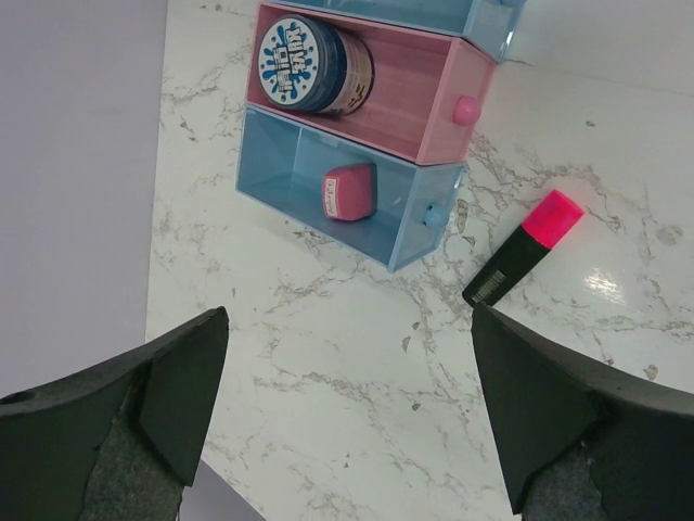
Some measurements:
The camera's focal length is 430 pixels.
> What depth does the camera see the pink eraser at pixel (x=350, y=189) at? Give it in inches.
That's 13.3 inches.
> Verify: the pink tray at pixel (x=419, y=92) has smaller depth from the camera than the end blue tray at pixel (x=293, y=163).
yep
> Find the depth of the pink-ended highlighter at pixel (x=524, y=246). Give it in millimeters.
298 millimeters.
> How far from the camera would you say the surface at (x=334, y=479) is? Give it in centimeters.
Roughly 47.2 centimeters.
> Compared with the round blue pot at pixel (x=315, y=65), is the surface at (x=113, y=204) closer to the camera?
nope
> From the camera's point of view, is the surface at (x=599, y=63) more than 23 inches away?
nope
